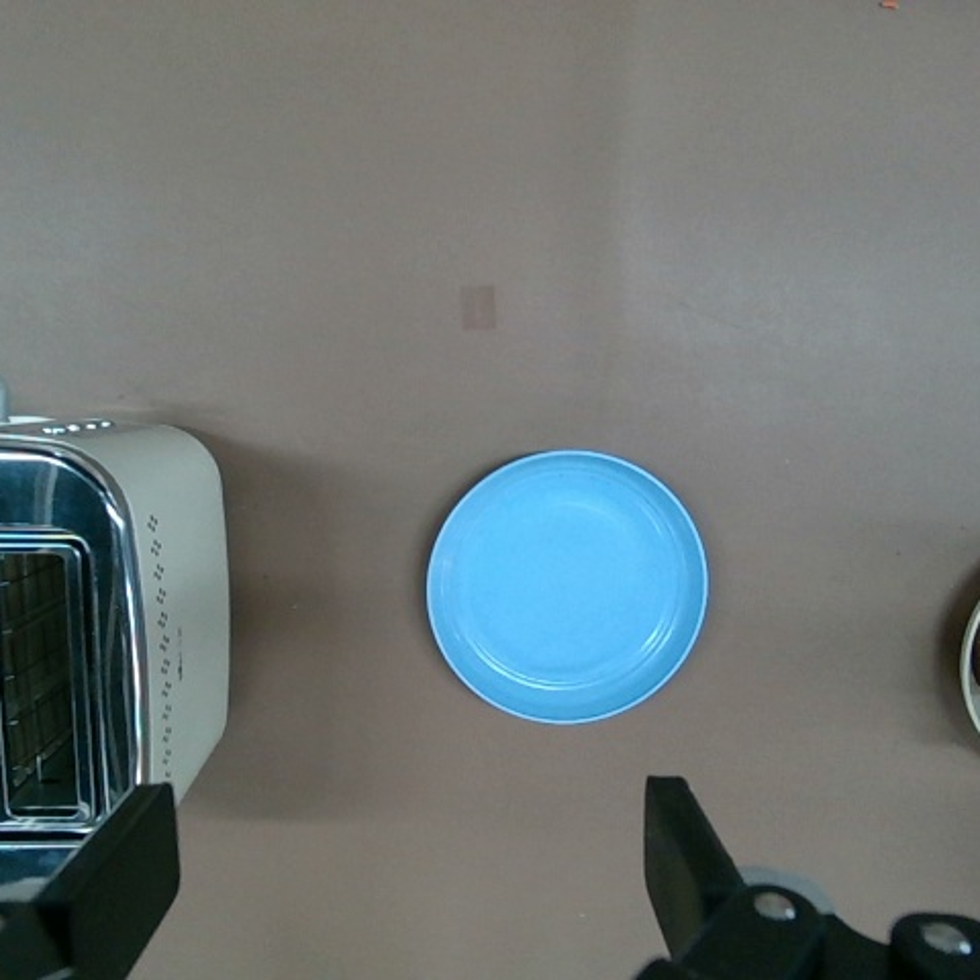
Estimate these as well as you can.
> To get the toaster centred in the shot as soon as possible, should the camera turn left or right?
left
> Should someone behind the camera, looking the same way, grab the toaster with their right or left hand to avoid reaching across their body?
left
